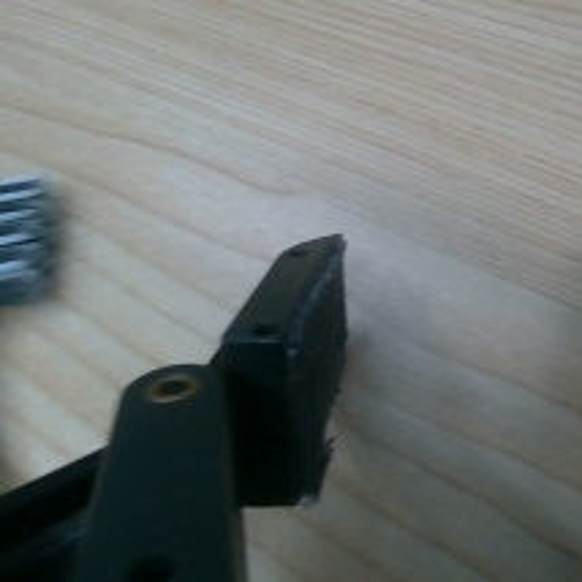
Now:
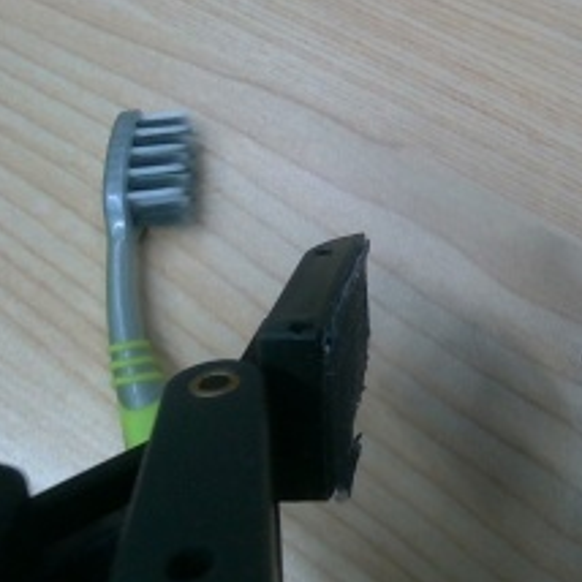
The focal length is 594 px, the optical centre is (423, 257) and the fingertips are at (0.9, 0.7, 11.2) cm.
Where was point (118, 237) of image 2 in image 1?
out of view
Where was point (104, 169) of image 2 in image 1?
out of view
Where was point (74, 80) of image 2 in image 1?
out of view
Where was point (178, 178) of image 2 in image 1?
[23, 249]
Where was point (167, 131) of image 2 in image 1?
[14, 198]
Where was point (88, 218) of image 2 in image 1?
out of view
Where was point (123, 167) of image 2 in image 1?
out of view
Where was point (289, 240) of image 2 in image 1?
[163, 311]
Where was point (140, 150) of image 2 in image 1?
out of view
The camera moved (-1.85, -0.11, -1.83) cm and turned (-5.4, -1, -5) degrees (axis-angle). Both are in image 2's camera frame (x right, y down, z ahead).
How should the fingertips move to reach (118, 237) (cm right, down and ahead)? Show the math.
Same point in image 1: out of view, so can't triangulate
Depth by eye ≈ 12.4 cm
Right of the camera = (x - centre x) · depth / focal length = (118 - 423) · 12.4 / 594 = -6.4 cm
Down from the camera = (y - centre y) · depth / focal length = (237 - 257) · 12.4 / 594 = -0.4 cm
From the fingertips = (right, down, depth) - fingertips = (-6.4, -0.4, 12.4) - (0.9, 0.7, 11.2) = (-7.3, -1.1, 1.2) cm
Between the fingers? no
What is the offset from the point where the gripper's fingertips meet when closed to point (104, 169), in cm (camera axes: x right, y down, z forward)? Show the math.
Same point in image 1: out of view, so can't triangulate
Depth by eye ≈ 12.6 cm
Right of the camera = (x - centre x) · depth / focal length = (104 - 423) · 12.6 / 594 = -6.8 cm
Down from the camera = (y - centre y) · depth / focal length = (169 - 257) · 12.6 / 594 = -1.9 cm
From the fingertips = (right, down, depth) - fingertips = (-6.8, -1.9, 12.6) - (0.9, 0.7, 11.2) = (-7.7, -2.6, 1.4) cm
Between the fingers? no
